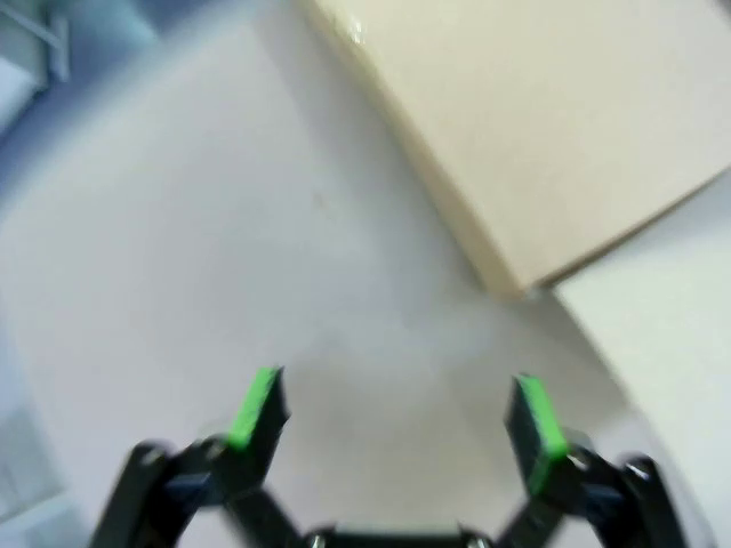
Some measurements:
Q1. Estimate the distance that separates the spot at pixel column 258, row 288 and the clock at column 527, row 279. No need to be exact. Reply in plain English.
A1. I can't tell, because I don't see any clock.

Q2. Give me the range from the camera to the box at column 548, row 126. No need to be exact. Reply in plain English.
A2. The box at column 548, row 126 appears at a camera distance of 13 centimeters.

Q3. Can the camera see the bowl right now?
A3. No.

